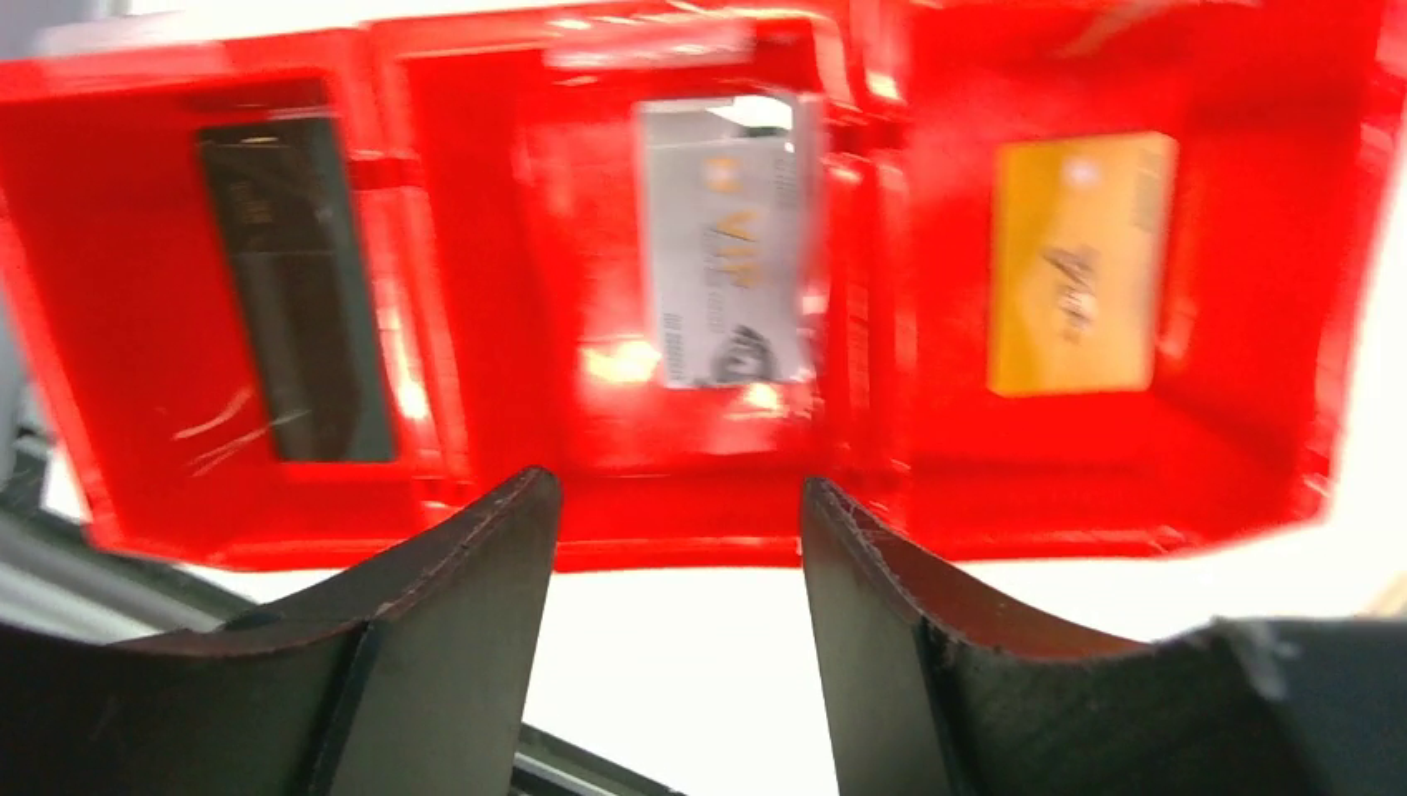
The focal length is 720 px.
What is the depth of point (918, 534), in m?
0.237
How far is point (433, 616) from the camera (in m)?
0.084
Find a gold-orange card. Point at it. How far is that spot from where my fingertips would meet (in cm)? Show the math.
Where the fingertips would meet: at (674, 488), depth ≈ 14.9 cm
Gold-orange card: at (1082, 186), depth ≈ 23.7 cm
Ahead = object depth - fingertip depth = 23.7 - 14.9 = 8.8 cm
Right of the fingertips ≈ 13.3 cm
Down from the fingertips ≈ -9.0 cm
Straight-line distance = √(ahead² + right² + down²) = √(8.8² + 13.3² + (-9.0)²) = 18.3 cm
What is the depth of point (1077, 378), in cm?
25.6
